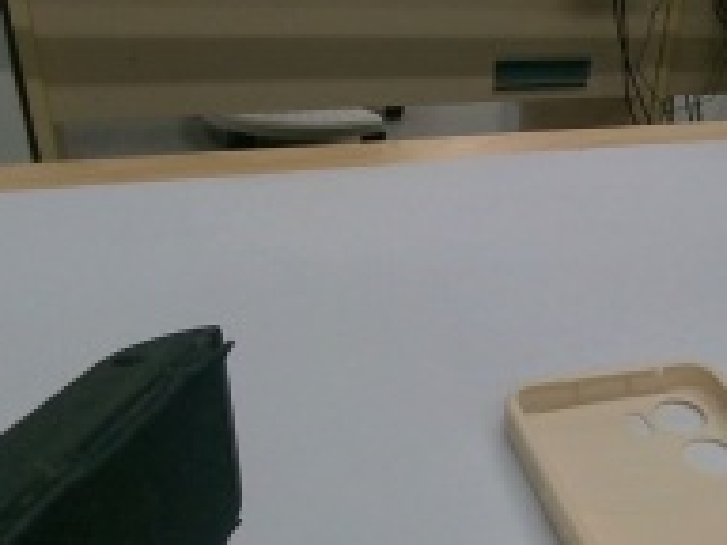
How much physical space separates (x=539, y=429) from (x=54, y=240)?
232mm

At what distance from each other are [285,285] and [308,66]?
1225 mm

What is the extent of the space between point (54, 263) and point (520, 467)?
217 mm

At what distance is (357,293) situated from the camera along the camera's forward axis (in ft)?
1.13

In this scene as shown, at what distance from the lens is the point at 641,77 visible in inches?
66.00

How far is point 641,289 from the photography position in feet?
1.15

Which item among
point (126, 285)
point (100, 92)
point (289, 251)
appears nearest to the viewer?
point (126, 285)

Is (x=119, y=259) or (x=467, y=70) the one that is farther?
(x=467, y=70)

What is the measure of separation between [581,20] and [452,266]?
1376mm

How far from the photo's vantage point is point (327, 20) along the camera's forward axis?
1481 mm

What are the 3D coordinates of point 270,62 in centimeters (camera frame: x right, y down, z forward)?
(-15.1, -36.2, 149.3)

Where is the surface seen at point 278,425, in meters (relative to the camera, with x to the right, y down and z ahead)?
(-0.025, 0.049, 0.267)

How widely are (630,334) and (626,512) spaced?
4.05 inches

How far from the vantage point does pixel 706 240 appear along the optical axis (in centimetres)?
39.6

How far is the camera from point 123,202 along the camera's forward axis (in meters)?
0.42

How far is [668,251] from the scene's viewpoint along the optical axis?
1.258 feet

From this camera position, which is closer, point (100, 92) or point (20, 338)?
point (20, 338)

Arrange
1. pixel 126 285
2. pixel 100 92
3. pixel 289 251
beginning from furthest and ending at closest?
pixel 100 92 → pixel 289 251 → pixel 126 285

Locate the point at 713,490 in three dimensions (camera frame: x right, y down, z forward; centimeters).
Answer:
(10.6, 6.7, 23.3)

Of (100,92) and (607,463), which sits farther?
(100,92)

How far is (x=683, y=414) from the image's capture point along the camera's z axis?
26.9 cm

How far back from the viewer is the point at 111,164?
1.715 ft

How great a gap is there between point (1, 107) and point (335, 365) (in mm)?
1254
